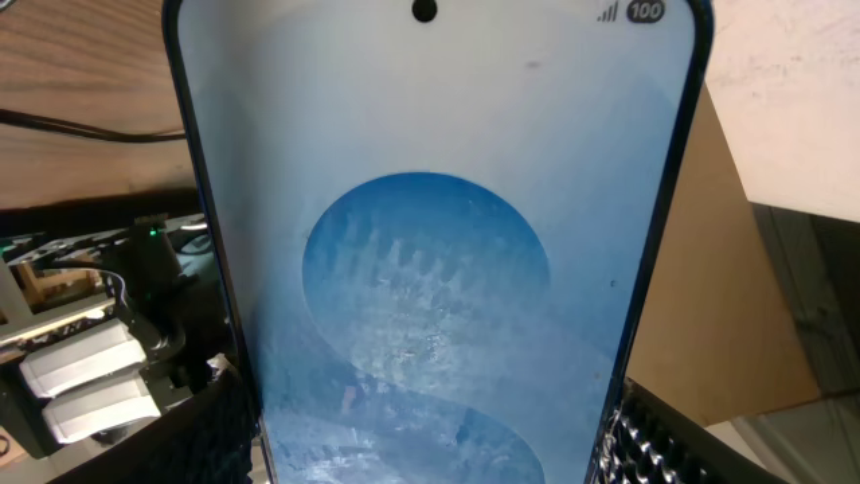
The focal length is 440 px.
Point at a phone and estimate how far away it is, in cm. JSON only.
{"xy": [437, 140], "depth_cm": 6.8}
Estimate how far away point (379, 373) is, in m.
0.085
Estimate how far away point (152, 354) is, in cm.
41.5
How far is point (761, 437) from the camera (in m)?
1.411
